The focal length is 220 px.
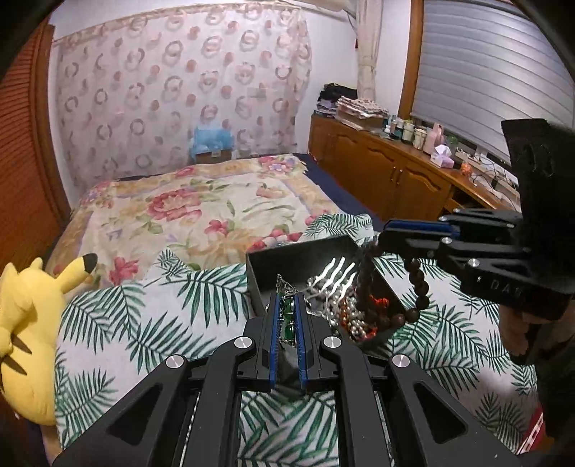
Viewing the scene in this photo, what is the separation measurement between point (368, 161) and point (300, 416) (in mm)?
1629

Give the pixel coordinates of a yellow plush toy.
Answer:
(32, 323)

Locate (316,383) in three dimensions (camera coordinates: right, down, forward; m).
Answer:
(0.010, 0.048, 0.066)

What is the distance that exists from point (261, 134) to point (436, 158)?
1477 mm

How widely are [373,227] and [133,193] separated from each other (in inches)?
46.57

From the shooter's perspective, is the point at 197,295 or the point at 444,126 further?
the point at 444,126

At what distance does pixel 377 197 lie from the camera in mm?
1486

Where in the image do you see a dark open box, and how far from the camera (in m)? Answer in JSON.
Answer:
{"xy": [316, 251], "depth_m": 0.255}

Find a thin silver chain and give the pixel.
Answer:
(284, 285)

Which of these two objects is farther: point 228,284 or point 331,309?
point 228,284

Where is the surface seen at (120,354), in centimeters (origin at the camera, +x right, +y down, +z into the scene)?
(-18.1, 11.9, 16.7)

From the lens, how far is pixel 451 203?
966mm

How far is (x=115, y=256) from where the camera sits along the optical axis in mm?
603

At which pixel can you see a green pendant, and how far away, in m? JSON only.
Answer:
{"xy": [288, 318], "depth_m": 0.115}

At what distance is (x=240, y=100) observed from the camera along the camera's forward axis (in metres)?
1.592

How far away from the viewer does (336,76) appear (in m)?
1.685

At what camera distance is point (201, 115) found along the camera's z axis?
1.537 metres

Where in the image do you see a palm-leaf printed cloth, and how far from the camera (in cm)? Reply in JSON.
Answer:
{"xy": [161, 305], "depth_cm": 22.4}

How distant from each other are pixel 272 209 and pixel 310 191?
0.910 ft

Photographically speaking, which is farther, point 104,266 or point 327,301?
point 104,266

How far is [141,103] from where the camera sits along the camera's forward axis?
1207 mm

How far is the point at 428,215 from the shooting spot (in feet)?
3.688

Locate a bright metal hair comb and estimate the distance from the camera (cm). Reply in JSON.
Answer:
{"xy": [339, 271], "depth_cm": 25.7}
